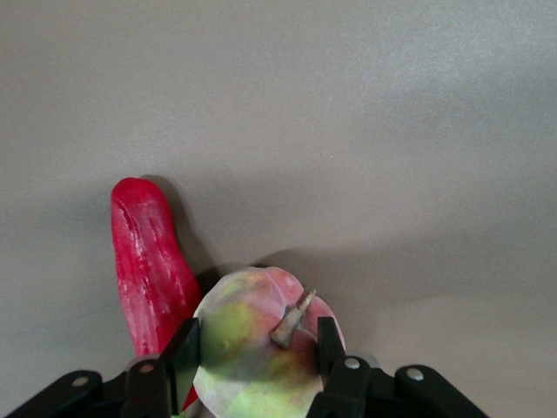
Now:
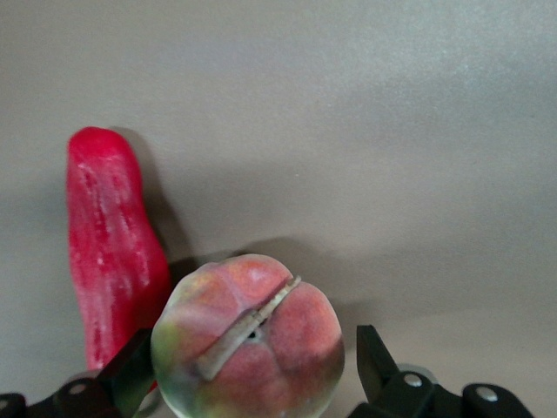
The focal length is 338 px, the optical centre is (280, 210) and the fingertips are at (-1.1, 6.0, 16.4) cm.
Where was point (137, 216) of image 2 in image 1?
[172, 250]
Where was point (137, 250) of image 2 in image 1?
[173, 279]
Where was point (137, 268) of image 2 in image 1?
[174, 295]
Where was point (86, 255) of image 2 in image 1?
[132, 287]
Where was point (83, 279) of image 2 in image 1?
[131, 307]
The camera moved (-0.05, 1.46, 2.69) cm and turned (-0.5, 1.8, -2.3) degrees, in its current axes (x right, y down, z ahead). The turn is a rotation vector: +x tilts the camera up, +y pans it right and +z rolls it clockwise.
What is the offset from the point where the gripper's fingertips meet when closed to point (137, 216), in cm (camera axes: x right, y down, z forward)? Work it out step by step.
Match in image 1: (172, 250)
Lens distortion: small
Without the rotation = (172, 250) rotated by (0.5, -1.8, 2.3) degrees = (159, 243)
Shift in y = 243 − 216 = 27 px
Pixels from centre = 243 − 210 = 33 px
Depth = (focal length × move down − pixels from centre × move ahead) / shift = (338 × 1.46 − 33 × 2.69) / 27 = (493.48 − 88.77) / 27 = 404.71 / 27 = 15.0 cm
Right of the camera = (x − centre x) × depth / focal length = (137 − 280) × 15.0 / 338 = -6.3 cm
Down from the camera = (y − centre y) × depth / focal length = (216 − 210) × 15.0 / 338 = 0.3 cm
Offset = (right, down, depth) − fingertips = (-6.3, 0.3, 15.0) − (-1.1, 6.0, 16.4) = (-5.2, -5.7, -1.4) cm
Would closing now pinch that exact spot? no
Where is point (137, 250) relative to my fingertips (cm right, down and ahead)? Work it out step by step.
Match in image 1: (173, 279)
Lens distortion: small
Without the rotation = (173, 279) rotated by (0.5, -1.8, 2.3) degrees = (159, 272)
Shift in x = 159 − 137 = 22 px
Pixels from centre = 159 − 280 = -121 px
Depth = (focal length × move right − pixels from centre × move ahead) / shift = (338 × (-0.05) − (-121) × 2.69) / 22 = (-16.9 − (-325.49)) / 22 = 308.59 / 22 = 14.0 cm
Right of the camera = (x − centre x) × depth / focal length = (137 − 280) × 14.0 / 338 = -5.9 cm
Down from the camera = (y − centre y) × depth / focal length = (250 − 210) × 14.0 / 338 = 1.7 cm
Offset = (right, down, depth) − fingertips = (-5.9, 1.7, 14.0) − (-1.1, 6.0, 16.4) = (-4.8, -4.3, -2.4) cm
Would closing now pinch that exact spot? no
